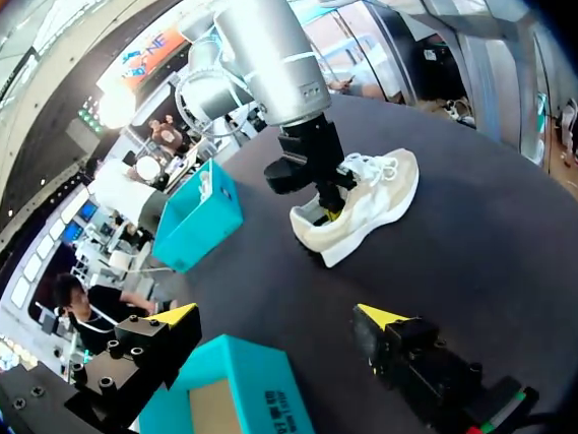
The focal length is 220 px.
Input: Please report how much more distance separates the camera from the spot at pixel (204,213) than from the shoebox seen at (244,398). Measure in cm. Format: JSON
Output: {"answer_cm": 40.9}
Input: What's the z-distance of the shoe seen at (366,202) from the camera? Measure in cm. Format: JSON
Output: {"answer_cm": 33.5}
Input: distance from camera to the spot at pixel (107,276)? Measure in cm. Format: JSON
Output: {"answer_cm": 268.9}
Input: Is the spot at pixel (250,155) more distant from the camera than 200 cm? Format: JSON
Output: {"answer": false}
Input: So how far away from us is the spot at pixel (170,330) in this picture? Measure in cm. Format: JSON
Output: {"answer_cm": 6.4}
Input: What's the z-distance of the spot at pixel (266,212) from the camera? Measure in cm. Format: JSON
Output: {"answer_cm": 60.9}
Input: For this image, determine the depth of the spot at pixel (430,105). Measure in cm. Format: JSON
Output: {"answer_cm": 160.2}
